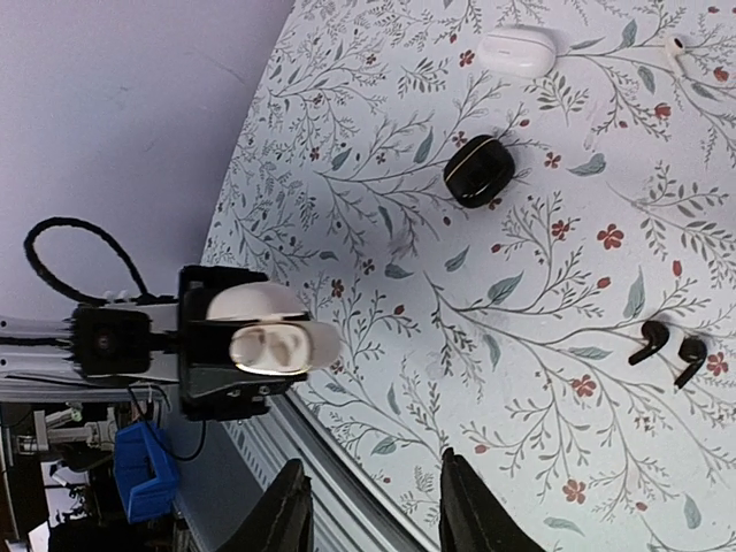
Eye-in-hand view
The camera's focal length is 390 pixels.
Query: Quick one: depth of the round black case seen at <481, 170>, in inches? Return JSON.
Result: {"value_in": 10.3}
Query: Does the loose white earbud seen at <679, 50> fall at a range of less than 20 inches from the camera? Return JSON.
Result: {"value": true}
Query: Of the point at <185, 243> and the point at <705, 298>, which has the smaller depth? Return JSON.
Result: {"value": "point at <705, 298>"}
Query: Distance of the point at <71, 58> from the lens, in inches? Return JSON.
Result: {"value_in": 16.3}
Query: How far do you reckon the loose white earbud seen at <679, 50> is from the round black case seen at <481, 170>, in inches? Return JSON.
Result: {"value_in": 6.9}
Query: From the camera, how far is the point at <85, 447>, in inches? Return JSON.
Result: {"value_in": 41.3}
